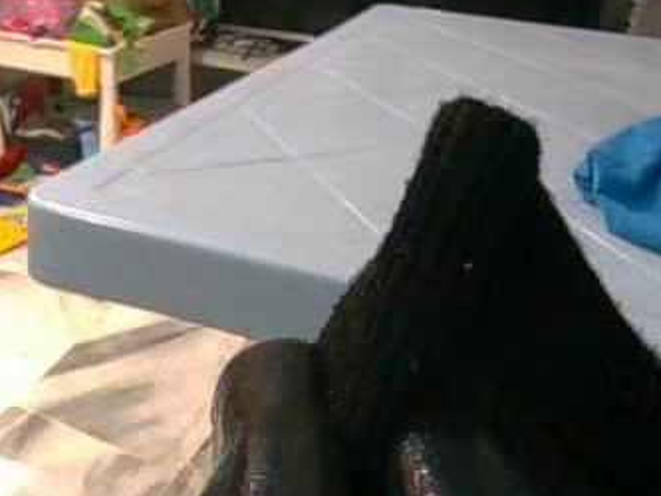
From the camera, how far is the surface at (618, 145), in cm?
43
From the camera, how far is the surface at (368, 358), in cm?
8
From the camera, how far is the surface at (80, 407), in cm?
130
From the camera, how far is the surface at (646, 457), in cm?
11
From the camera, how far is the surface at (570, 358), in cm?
10
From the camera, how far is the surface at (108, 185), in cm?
40
